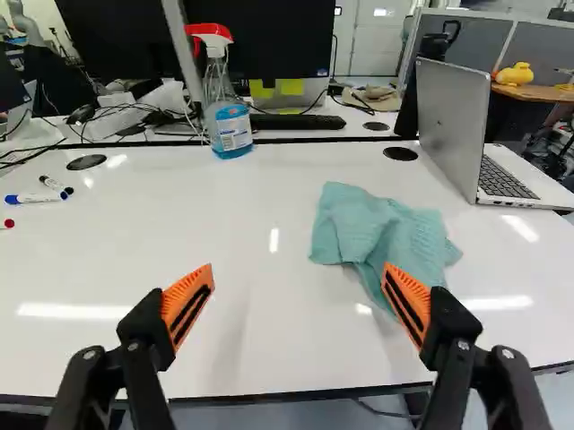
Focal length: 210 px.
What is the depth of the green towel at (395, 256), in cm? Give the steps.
True size ≈ 17.1 cm
Opposite edges: (311, 232), (444, 271)
Apparent size = √((444 - 311)² + (271 - 232)²) = 139 px
Depth = focal length · true size / apparent size = 210 · 17.1 / 139 = 25.8 cm
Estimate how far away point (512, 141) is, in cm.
208.7
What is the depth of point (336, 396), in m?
0.191
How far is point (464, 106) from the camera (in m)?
0.347
